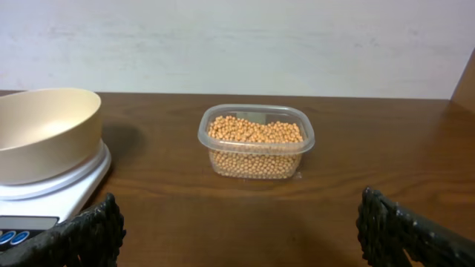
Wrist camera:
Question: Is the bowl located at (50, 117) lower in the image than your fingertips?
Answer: no

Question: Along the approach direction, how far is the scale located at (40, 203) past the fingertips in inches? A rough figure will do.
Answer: 6 inches

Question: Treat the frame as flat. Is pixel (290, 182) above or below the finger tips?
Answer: above

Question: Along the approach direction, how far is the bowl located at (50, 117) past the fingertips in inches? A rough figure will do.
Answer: 11 inches

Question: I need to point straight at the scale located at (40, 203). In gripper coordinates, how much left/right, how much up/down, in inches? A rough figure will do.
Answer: 9 inches to the left, 5 inches down

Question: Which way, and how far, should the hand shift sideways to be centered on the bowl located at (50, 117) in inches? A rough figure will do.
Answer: 11 inches to the left

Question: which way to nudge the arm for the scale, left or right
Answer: left

